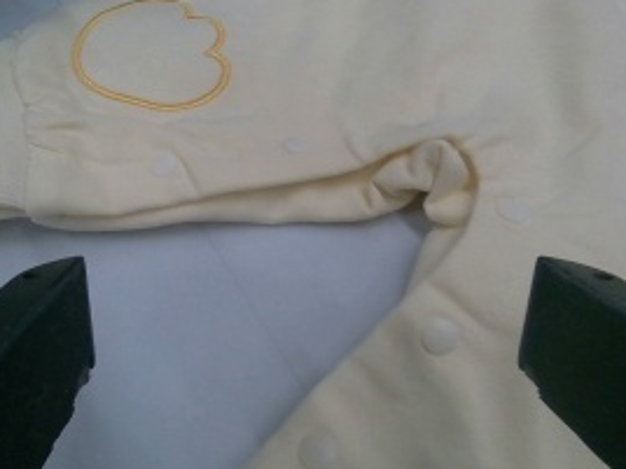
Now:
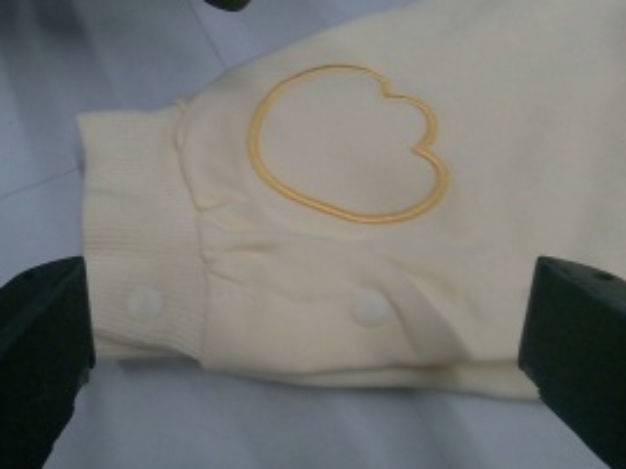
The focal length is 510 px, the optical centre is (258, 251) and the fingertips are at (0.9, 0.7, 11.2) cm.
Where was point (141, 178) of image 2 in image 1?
out of view
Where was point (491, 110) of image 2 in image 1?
[270, 21]
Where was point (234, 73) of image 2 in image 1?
[61, 8]
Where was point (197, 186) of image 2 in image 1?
[24, 88]
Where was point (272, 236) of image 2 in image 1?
[86, 119]
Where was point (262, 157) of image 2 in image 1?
[83, 67]
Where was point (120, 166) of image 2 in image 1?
out of view
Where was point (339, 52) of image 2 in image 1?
out of view
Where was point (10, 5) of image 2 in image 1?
out of view
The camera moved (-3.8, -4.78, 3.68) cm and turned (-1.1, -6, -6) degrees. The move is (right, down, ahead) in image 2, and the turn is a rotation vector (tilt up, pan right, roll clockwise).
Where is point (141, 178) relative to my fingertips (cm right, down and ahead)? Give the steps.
In image 1: out of view, so can't triangulate
Estimated depth: about 14.3 cm
Right of the camera = (x - centre x) * depth / focal length = (141 - 258) * 14.3 / 510 = -3.3 cm
Down from the camera = (y - centre y) * depth / focal length = (178 - 251) * 14.3 / 510 = -2.0 cm
Offset = (right, down, depth) - fingertips = (-3.3, -2.0, 14.3) - (0.9, 0.7, 11.2) = (-4.2, -2.7, 3.1) cm
Between the fingers? no
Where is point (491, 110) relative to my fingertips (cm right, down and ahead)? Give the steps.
In image 1: (270, 21)
Lens distortion: small
Without the rotation = (270, 21) rotated by (1.1, 6, 6) degrees = (349, 12)
Parallax in x = 349 - 491 = -142 px
Pixels from centre = 349 - 258 = 91 px
Depth = (focal length * move right - pixels from centre * move ahead) / parallax = (510 * (-3.8) - 91 * 3.68) / (-142) = (-1938 - 334.88) / (-142) = -2272.88 / (-142) = 16.0 cm
Right of the camera = (x - centre x) * depth / focal length = (491 - 258) * 16.0 / 510 = 7.3 cm
Down from the camera = (y - centre y) * depth / focal length = (110 - 251) * 16.0 / 510 = -4.4 cm
Offset = (right, down, depth) - fingertips = (7.3, -4.4, 16.0) - (0.9, 0.7, 11.2) = (6.4, -5.1, 4.8) cm
Between the fingers? no
